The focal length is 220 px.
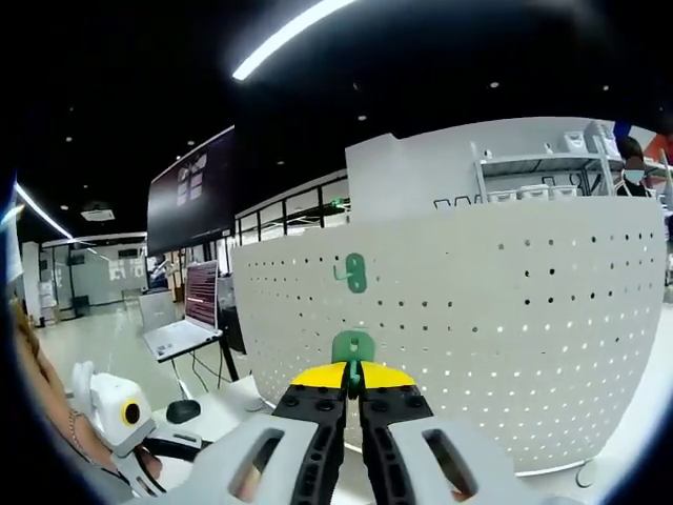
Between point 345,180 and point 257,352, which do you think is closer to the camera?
point 257,352

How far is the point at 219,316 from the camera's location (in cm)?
63.9

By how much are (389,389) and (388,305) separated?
0.514 feet

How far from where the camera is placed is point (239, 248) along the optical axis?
405 millimetres

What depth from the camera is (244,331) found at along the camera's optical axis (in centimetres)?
42.9

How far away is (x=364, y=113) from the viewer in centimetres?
235.1

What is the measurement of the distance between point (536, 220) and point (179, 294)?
5061 mm

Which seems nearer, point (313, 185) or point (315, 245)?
point (315, 245)

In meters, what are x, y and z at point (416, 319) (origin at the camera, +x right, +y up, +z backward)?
(0.069, -0.063, -0.216)

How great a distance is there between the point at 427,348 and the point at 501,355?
0.263 feet

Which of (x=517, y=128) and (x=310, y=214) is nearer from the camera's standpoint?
(x=517, y=128)

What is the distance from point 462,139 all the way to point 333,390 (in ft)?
9.612

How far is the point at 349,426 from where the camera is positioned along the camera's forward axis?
28.4cm

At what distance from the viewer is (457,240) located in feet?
0.617

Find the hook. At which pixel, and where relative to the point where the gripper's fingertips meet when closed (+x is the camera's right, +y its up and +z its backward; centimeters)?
(353, 348), offset (-0.9, 0.4, 0.9)

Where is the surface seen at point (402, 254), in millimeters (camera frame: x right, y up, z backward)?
(53, 4, -221)

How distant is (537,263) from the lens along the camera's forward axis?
0.145 m

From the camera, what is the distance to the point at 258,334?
0.394m
